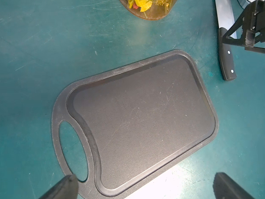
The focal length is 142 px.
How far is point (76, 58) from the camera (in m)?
0.256
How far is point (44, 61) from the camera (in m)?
0.240
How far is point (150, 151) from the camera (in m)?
0.265
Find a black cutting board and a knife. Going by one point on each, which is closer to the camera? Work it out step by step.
Black cutting board: pixel (143, 124), depth ≈ 27.0 cm
Knife: pixel (227, 62), depth ≈ 33.7 cm
Compare the depths: 27.0 < 33.7
Closer: black cutting board
